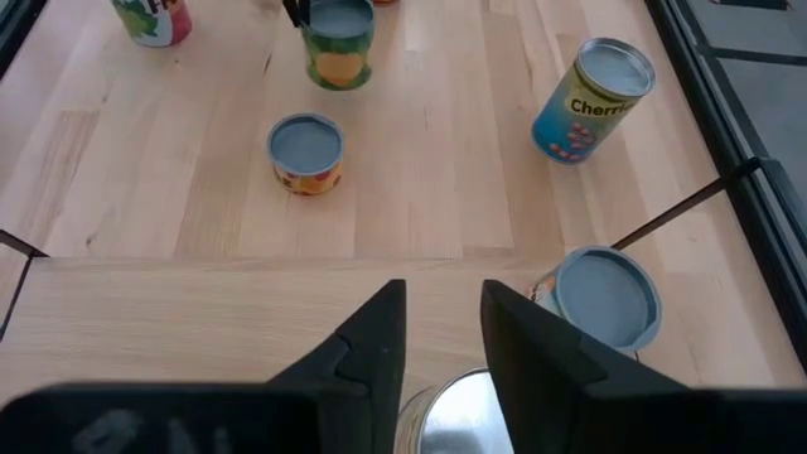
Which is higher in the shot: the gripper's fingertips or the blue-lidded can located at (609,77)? The blue-lidded can located at (609,77)
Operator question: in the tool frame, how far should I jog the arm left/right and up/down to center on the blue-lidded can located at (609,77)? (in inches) Right 6.2 in; up 2.1 in
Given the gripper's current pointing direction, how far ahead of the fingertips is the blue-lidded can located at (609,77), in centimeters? 26.2 cm
